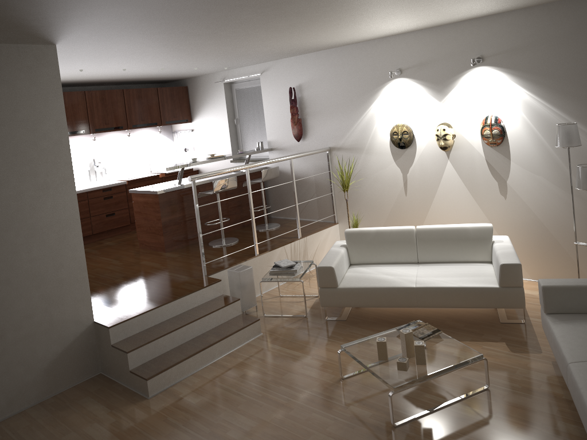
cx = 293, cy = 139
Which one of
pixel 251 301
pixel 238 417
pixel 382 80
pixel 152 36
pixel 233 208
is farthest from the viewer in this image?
pixel 233 208

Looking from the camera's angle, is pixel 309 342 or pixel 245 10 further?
pixel 309 342

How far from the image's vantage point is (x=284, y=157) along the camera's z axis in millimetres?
6143

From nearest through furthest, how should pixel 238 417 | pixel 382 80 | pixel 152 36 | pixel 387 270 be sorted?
pixel 238 417, pixel 152 36, pixel 387 270, pixel 382 80

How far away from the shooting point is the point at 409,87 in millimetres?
5931

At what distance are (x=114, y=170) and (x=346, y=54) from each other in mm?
4402

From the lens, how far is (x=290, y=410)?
3450 millimetres

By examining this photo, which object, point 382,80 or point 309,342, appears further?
point 382,80

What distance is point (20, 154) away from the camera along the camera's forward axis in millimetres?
3908

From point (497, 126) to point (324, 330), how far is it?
2.72 meters

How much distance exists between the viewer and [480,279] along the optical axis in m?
4.39

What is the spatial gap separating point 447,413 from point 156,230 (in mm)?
4218

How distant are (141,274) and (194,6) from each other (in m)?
3.36

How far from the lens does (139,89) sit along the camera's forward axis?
26.3 feet

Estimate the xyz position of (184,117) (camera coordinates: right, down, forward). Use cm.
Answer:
(-187, -38, 865)

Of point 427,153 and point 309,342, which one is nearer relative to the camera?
point 309,342

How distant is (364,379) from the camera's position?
3.73 meters

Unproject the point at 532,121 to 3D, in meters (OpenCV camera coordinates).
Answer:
(2.41, -0.18, 5.07)

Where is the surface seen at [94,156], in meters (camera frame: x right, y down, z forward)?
(-3.21, 0.27, 8.08)

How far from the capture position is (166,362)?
158 inches

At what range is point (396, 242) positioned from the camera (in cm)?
507

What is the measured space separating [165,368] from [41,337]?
1014 millimetres

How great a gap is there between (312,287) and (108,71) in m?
3.70
